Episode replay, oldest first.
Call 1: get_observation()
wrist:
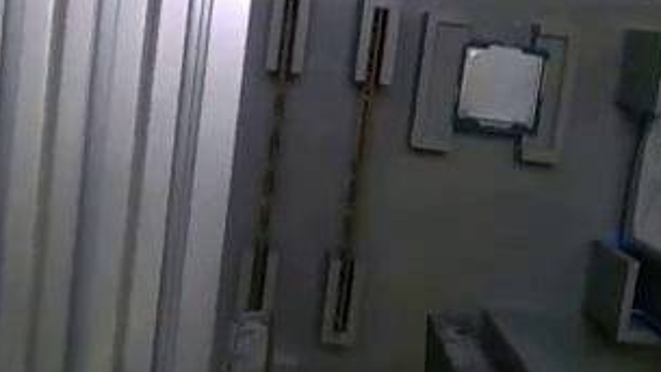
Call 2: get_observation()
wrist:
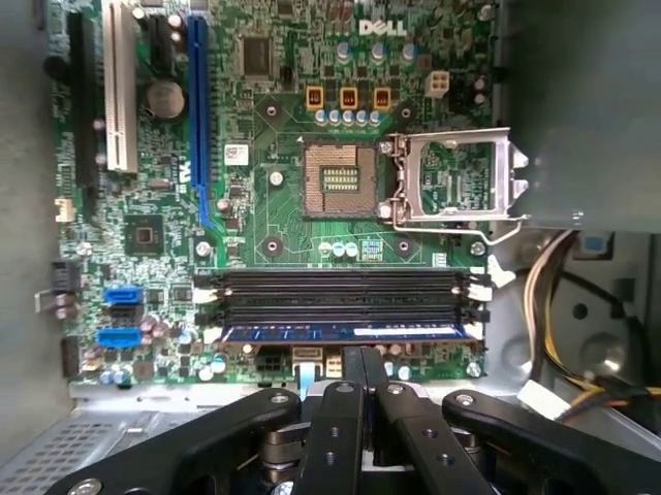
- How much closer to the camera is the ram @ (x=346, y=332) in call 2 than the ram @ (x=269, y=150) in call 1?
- 0.142 metres
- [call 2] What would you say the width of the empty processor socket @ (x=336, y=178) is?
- 0.039 metres
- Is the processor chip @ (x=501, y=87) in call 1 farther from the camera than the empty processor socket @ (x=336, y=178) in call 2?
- Yes
